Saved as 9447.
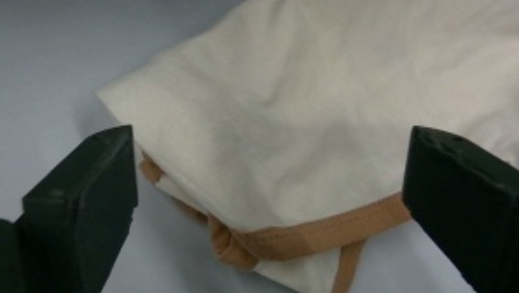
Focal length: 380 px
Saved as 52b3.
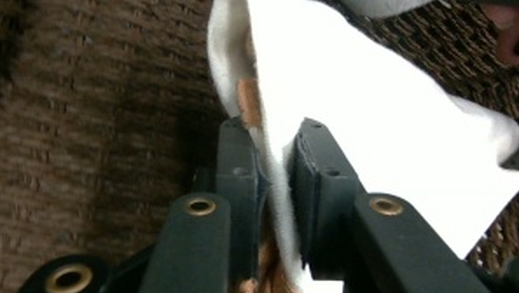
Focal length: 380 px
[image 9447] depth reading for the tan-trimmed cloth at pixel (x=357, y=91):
20 cm
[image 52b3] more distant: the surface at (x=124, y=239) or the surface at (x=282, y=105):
The surface at (x=124, y=239)
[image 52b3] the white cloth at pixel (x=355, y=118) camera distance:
17 cm
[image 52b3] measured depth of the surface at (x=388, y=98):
18 cm
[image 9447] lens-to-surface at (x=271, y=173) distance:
17 cm
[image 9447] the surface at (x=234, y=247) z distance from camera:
15 cm
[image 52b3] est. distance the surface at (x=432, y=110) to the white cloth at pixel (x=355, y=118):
5 cm
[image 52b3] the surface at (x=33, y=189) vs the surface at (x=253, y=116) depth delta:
5 cm
